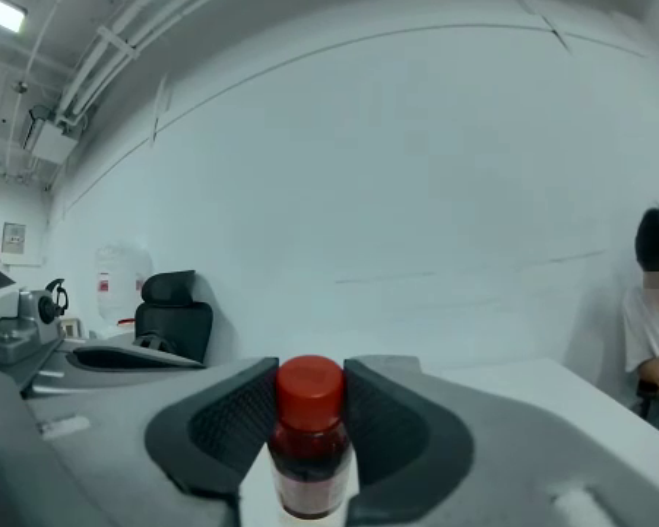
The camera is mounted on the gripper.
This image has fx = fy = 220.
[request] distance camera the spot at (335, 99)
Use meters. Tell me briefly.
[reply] From the lens, the spot at (335, 99) is about 0.794 m away.
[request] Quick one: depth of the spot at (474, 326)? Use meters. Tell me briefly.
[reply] The z-distance from the camera to the spot at (474, 326) is 0.644 m.
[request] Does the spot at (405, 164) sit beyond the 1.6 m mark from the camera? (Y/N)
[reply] N.
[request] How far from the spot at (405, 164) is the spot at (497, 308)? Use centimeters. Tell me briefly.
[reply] From the spot at (497, 308) to the spot at (405, 164) it is 57.5 cm.
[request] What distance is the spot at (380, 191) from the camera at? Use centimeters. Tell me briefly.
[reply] The camera sees the spot at (380, 191) at a depth of 73.9 cm.
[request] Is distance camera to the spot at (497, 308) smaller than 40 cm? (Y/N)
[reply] N.
